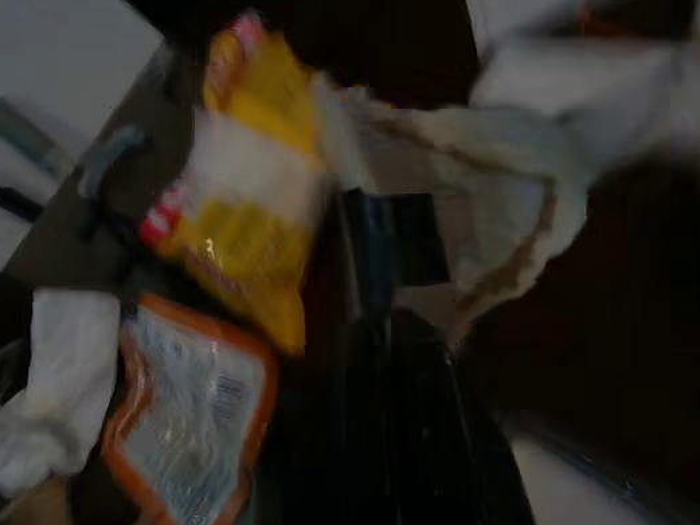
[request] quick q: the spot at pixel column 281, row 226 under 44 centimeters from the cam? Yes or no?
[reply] yes
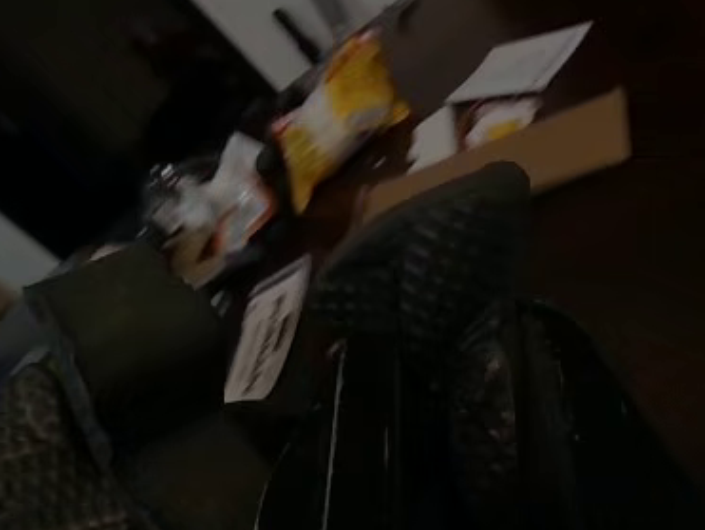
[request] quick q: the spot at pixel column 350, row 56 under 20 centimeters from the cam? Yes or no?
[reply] no
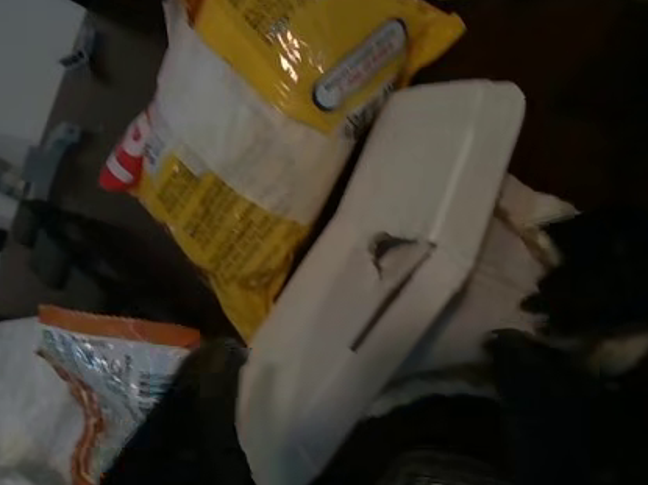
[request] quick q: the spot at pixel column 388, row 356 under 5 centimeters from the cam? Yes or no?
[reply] no
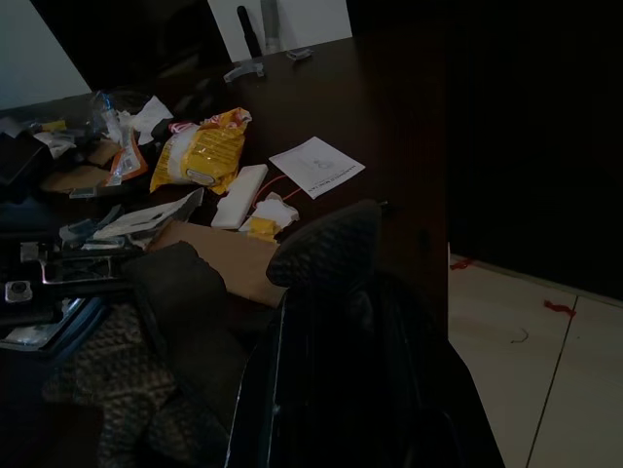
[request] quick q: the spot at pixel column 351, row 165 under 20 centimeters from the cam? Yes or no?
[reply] no
